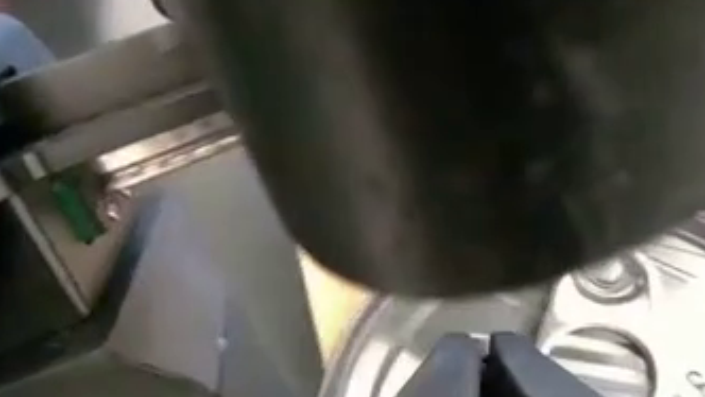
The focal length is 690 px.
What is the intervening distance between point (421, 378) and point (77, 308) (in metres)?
0.04

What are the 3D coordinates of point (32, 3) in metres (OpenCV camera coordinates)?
(-0.137, -0.084, 0.322)

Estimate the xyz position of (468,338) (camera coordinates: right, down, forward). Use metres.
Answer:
(0.017, 0.020, 0.098)

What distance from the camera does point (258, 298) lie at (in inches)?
10.42

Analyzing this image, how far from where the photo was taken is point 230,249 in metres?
0.27

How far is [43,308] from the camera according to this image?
0.296 feet

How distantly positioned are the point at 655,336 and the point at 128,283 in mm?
89

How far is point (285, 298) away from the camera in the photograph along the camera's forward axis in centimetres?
26.4

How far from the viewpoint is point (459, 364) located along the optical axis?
0.289 ft

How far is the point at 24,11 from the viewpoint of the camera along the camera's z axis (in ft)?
1.05

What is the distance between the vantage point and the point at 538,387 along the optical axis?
0.259ft

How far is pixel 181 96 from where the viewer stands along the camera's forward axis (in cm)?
9.8

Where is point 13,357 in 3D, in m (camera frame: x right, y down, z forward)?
(-0.043, 0.020, 0.091)

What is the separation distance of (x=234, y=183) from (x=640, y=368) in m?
0.20

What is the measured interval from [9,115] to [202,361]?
0.04 meters

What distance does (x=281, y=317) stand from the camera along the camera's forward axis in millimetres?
261
